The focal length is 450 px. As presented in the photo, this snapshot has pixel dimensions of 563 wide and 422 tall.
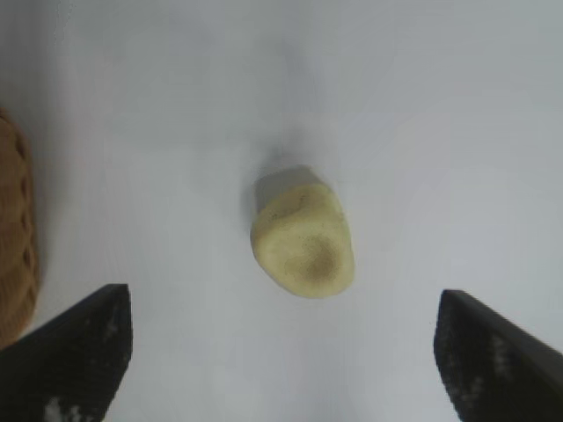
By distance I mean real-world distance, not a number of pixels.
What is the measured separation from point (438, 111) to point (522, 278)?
4.10 inches

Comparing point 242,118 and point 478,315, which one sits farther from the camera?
point 242,118

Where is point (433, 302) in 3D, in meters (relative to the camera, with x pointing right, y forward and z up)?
(0.087, 0.261, -0.057)

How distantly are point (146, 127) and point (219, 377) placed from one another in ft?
0.525

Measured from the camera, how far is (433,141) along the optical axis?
0.801 feet

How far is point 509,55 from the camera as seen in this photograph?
232mm

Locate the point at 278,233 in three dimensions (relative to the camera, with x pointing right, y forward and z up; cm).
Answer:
(-0.2, 21.2, -1.4)

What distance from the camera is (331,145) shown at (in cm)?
25.0

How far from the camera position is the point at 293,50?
24.3 centimetres

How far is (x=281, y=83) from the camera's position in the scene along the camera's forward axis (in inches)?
9.69

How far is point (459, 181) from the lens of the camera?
0.808 ft

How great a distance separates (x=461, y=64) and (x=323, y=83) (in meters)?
0.071

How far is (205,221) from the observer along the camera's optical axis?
0.266 metres

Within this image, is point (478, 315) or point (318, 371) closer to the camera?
point (478, 315)

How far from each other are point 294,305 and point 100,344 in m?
0.178

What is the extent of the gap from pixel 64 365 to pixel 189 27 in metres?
0.202

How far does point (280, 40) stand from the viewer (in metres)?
0.242

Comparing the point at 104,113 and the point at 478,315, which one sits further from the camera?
the point at 104,113

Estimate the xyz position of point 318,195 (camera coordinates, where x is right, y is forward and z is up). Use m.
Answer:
(0.019, 0.228, 0.004)

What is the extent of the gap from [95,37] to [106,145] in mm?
59

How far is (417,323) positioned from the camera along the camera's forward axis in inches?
10.41
